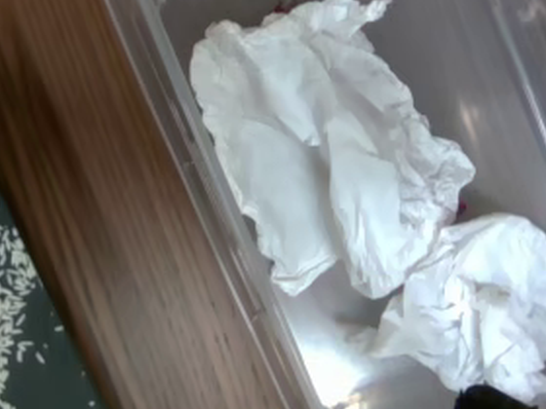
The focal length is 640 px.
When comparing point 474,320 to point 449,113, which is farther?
point 449,113

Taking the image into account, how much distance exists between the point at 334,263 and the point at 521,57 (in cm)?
14.7

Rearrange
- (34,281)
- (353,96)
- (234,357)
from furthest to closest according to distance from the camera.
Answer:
1. (234,357)
2. (34,281)
3. (353,96)

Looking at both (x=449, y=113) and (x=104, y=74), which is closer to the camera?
(x=104, y=74)

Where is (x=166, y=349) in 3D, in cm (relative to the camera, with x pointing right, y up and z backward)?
(-5.5, -7.5, -32.4)

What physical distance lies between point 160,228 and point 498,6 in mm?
207

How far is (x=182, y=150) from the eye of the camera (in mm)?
319

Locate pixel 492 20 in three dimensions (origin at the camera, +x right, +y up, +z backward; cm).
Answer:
(11.0, 9.5, -34.9)

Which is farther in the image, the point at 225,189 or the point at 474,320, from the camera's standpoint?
the point at 474,320

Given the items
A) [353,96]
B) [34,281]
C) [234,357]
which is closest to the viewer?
[353,96]

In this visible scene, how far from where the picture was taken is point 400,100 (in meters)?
0.300

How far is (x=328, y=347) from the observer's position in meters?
0.339

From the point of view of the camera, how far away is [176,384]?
327mm

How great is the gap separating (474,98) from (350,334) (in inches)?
5.42

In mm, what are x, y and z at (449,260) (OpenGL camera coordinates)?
(78, -25, -311)

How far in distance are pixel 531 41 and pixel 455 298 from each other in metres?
0.139

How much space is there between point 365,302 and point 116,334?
0.129 metres

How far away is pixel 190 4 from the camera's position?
31.6 centimetres

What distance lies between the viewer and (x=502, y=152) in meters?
0.355

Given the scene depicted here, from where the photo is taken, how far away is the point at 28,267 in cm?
30.3

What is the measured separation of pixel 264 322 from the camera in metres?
0.333

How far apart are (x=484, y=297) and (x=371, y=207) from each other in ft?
0.272

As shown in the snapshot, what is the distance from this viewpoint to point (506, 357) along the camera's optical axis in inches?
12.74
